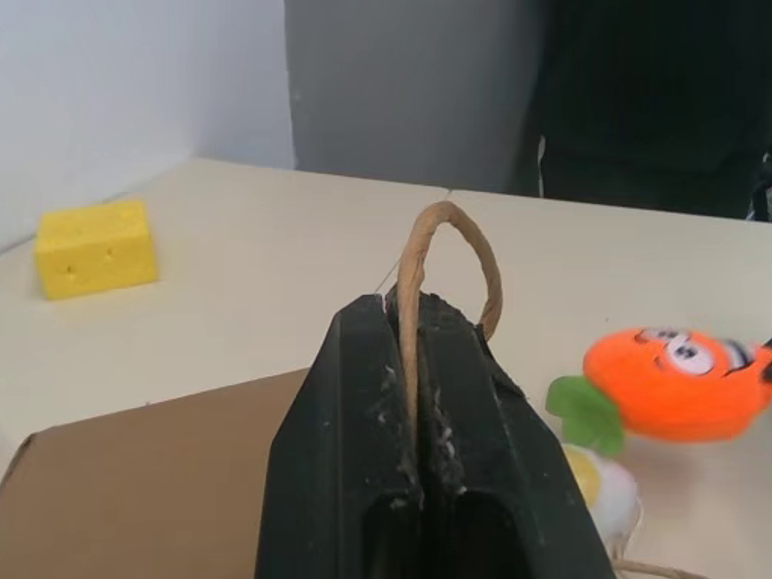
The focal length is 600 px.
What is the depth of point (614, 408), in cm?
30.0
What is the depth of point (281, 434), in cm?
6.7
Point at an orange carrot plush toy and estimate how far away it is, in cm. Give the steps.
Location: (668, 384)
Edges: (682, 332), (698, 441)
Apparent size = sqrt((698 - 682)^2 + (441 - 332)^2) = 110 px
Physical size ≈ 5.4 cm
Depth = focal length * physical size / apparent size = 600 * 5.4 / 110 = 29.5 cm
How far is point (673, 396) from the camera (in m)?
0.288
